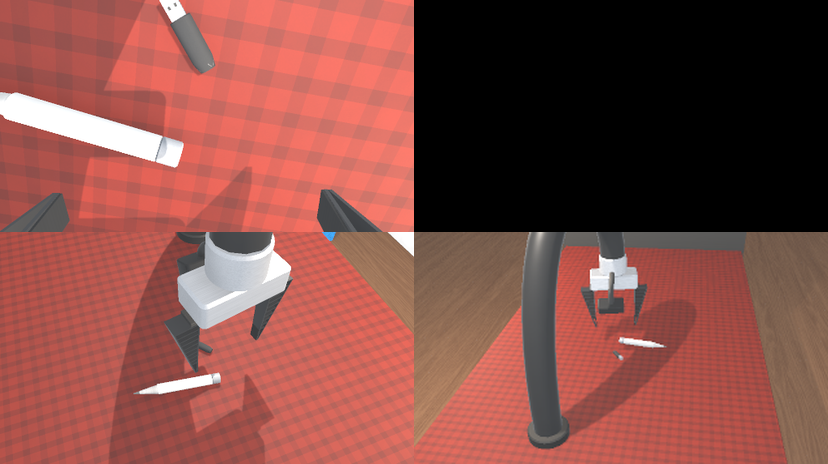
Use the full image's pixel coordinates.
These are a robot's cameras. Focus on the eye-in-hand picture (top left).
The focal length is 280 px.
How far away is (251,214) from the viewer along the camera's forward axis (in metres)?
0.194

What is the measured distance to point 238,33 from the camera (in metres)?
0.149

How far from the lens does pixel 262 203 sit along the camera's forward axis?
0.190m

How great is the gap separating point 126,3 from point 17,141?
113mm

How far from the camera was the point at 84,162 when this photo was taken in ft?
0.590

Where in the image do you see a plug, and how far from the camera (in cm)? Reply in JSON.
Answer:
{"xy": [188, 33], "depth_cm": 14.0}

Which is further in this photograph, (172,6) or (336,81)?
(336,81)

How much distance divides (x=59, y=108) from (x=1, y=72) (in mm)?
41

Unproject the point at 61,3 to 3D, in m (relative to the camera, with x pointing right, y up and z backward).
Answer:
(-0.076, 0.059, -0.145)

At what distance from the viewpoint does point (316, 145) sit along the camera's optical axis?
0.173 metres

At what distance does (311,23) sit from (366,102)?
0.058m

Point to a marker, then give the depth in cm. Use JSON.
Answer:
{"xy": [76, 125], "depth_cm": 15.4}

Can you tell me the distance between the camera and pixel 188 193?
18.8cm

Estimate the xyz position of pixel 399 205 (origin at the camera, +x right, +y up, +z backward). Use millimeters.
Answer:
(132, -62, -189)

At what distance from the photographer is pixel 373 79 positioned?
0.157 metres

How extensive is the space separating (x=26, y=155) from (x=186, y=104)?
0.365 ft

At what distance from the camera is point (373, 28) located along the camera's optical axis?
0.484 ft
